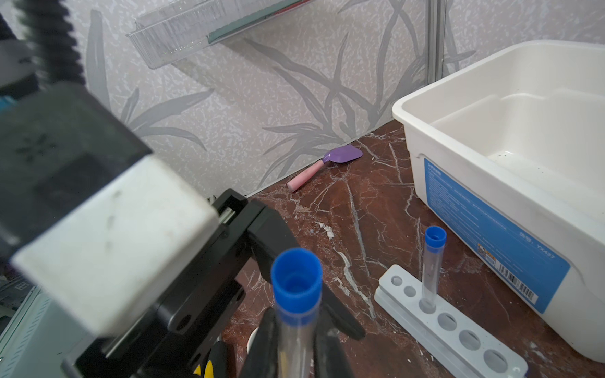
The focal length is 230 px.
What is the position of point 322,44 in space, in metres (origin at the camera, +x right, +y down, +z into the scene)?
(0.047, -0.334, 0.569)

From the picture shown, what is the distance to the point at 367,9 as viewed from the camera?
1.846 ft

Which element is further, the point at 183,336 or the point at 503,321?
the point at 503,321

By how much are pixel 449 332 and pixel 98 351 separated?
297 mm

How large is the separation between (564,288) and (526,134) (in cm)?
28.3

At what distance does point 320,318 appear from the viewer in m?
0.086

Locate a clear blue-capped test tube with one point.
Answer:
(295,281)

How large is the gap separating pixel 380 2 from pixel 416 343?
0.660 m

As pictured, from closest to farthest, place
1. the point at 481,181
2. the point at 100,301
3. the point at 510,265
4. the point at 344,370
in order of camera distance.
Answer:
1. the point at 100,301
2. the point at 344,370
3. the point at 481,181
4. the point at 510,265

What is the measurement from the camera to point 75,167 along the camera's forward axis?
0.148 ft

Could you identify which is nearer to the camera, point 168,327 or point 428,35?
point 168,327

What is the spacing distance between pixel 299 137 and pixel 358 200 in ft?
0.921

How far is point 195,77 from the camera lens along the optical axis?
0.517 metres

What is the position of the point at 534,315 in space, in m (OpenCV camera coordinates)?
(0.266, 0.136, 0.280)

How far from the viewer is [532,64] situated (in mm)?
357

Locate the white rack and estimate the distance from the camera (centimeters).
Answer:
(449, 321), 26.4 centimeters

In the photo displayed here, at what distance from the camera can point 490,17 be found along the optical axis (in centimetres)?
51.3

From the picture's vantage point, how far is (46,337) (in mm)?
494

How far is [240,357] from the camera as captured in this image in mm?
344
